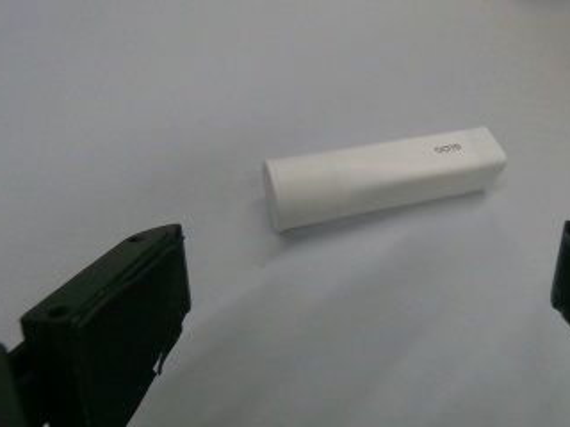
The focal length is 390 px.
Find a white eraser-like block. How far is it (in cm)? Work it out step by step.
Position in the image: (383, 178)
Endpoints: (379, 143), (392, 206)
Size in the image = sqrt((392 - 379)^2 + (206 - 143)^2) = 64 px
True size: about 2.3 cm
Distance = focal length * true size / size in the image = 390 * 2.3 / 64 = 14.0 cm
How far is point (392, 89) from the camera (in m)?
0.190
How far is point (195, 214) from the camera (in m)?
0.143
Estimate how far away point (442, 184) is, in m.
0.145
